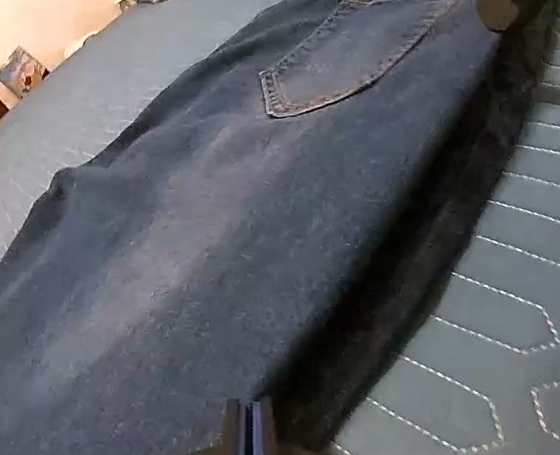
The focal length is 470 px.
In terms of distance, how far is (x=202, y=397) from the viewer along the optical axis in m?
0.143

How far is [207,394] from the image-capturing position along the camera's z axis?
14.4cm

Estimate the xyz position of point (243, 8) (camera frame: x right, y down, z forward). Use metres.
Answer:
(-0.047, -0.313, 0.620)

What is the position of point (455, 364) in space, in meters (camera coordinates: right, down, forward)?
(0.059, 0.043, 0.145)

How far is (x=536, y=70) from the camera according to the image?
221 millimetres

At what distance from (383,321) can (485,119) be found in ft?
0.383

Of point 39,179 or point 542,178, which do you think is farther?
point 39,179

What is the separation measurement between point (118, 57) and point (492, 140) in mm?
808

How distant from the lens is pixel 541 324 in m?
0.141

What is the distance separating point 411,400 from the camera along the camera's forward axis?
0.467 feet

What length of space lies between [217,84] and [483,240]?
243mm

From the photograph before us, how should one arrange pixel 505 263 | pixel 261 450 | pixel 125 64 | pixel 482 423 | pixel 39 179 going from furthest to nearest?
pixel 125 64 → pixel 39 179 → pixel 505 263 → pixel 482 423 → pixel 261 450

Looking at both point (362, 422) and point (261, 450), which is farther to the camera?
point (362, 422)

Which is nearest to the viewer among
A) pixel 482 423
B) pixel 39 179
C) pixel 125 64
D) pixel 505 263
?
pixel 482 423

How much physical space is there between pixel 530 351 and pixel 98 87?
0.760m

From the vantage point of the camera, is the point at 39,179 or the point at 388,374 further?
the point at 39,179

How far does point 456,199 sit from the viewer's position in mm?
185

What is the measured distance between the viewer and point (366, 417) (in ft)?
0.472

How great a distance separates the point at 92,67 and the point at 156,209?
0.846 m

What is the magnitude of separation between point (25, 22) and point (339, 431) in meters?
2.368

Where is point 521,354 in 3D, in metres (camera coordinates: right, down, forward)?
(0.080, 0.039, 0.137)

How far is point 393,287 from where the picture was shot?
167 millimetres

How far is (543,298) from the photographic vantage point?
147 mm
